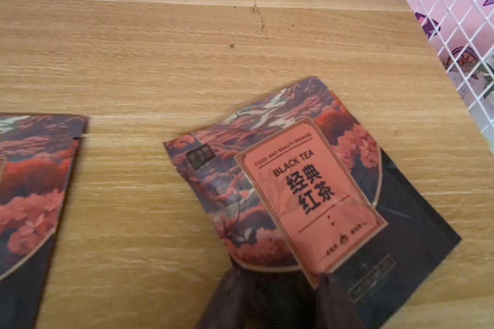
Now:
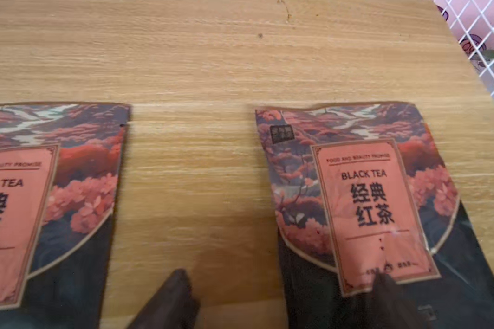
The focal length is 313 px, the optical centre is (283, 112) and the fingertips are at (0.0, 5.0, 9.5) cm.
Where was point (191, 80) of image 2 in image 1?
[155, 91]
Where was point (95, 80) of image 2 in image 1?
[53, 90]
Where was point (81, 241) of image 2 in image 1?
[17, 263]
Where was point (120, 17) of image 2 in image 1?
[87, 26]
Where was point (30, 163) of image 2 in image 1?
out of view
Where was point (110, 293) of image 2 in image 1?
[43, 321]
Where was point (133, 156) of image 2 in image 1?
[85, 171]
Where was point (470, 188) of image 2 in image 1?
[442, 207]
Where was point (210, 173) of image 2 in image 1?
[165, 190]
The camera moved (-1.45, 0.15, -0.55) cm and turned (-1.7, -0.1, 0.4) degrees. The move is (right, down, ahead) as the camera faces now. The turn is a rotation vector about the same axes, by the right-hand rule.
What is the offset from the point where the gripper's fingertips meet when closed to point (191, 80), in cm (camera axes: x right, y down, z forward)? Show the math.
In image 1: (155, 91)
Lens distortion: small
Without the rotation = (155, 91) rotated by (1.7, 0.1, -0.4) degrees = (155, 83)
Parallax in x = 155 - 191 = -36 px
Pixels from centre = 155 - 283 = -128 px
Depth = (focal length * move right - pixels from centre * move ahead) / parallax = (313 * (-1.45) - (-128) * (-0.55)) / (-36) = (-453.85 - 70.4) / (-36) = -524.25 / (-36) = 14.6 cm
Right of the camera = (x - centre x) * depth / focal length = (191 - 283) * 14.6 / 313 = -4.3 cm
Down from the camera = (y - centre y) * depth / focal length = (80 - 112) * 14.6 / 313 = -1.5 cm
From the fingertips = (right, down, depth) - fingertips = (-4.3, -1.5, 14.6) - (0.0, 5.0, 9.5) = (-4.3, -6.5, 5.1) cm
Between the fingers? no
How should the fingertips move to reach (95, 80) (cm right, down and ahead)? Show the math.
In image 1: (53, 90)
Lens distortion: small
Without the rotation = (53, 90) rotated by (1.7, 0.1, -0.4) degrees = (53, 82)
Parallax in x = 53 - 95 = -42 px
Pixels from centre = 53 - 283 = -230 px
Depth = (focal length * move right - pixels from centre * move ahead) / parallax = (313 * (-1.45) - (-230) * (-0.55)) / (-42) = (-453.85 - 126.5) / (-42) = -580.35 / (-42) = 13.8 cm
Right of the camera = (x - centre x) * depth / focal length = (95 - 283) * 13.8 / 313 = -8.3 cm
Down from the camera = (y - centre y) * depth / focal length = (80 - 112) * 13.8 / 313 = -1.4 cm
From the fingertips = (right, down, depth) - fingertips = (-8.3, -1.4, 13.8) - (0.0, 5.0, 9.5) = (-8.3, -6.4, 4.3) cm
Between the fingers? no
